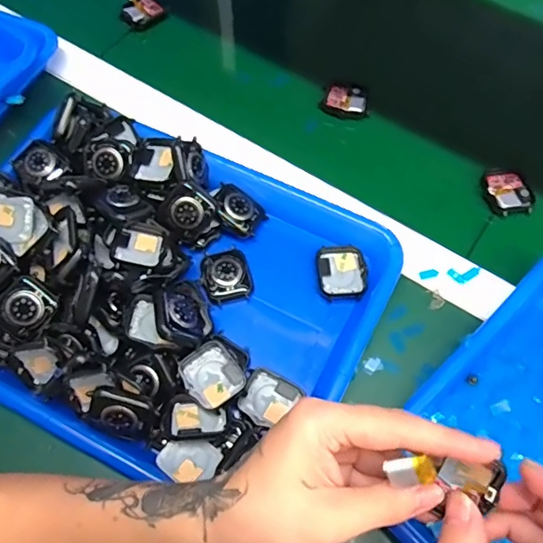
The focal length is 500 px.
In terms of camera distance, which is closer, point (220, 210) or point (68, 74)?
point (220, 210)

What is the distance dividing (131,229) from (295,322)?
14.5 centimetres

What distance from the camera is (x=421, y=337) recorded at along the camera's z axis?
38.5cm

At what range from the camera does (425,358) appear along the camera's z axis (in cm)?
37.7

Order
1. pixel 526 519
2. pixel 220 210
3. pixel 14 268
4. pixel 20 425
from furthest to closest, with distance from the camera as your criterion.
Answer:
pixel 20 425 → pixel 220 210 → pixel 14 268 → pixel 526 519

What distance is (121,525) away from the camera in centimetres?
25.4

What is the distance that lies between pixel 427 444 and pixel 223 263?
0.222 metres

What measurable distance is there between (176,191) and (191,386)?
149mm

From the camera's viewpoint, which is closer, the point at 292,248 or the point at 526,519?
the point at 526,519

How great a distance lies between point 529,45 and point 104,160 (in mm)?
455

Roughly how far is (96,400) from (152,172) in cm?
19.0

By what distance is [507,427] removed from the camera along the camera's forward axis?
34.9 cm

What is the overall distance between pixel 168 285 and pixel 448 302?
0.218m

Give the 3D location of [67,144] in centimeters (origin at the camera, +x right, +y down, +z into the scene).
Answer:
(-16.8, -10.3, 41.7)

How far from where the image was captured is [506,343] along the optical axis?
377 millimetres

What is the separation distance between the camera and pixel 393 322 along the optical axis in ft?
1.282

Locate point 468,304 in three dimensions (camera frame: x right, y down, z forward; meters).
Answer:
(0.154, 0.027, 0.395)

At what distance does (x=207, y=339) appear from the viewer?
35.4 centimetres

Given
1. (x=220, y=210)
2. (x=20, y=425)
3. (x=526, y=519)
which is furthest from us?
(x=20, y=425)

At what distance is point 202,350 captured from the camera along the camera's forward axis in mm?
351

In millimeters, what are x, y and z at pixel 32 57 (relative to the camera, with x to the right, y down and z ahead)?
(-211, -188, 454)

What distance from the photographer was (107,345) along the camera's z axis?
36.4 cm

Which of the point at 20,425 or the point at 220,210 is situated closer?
the point at 220,210
